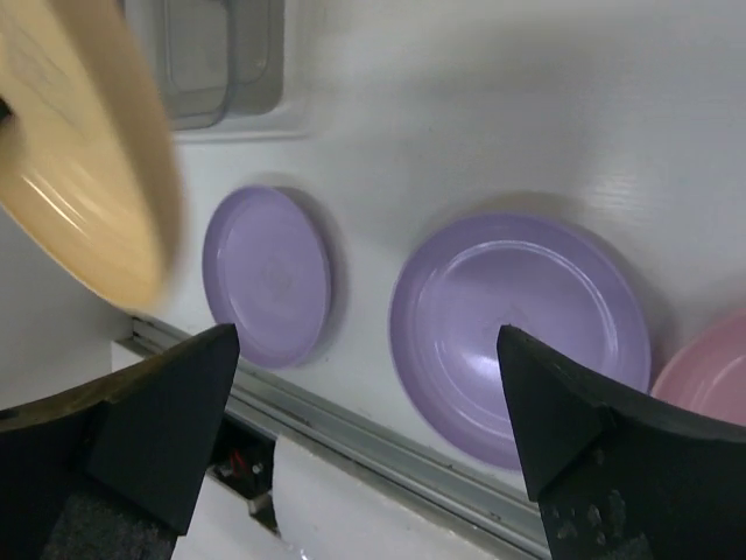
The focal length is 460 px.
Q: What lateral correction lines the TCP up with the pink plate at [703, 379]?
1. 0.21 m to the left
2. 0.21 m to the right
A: 2. 0.21 m to the right
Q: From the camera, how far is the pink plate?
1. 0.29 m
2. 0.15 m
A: 1. 0.29 m
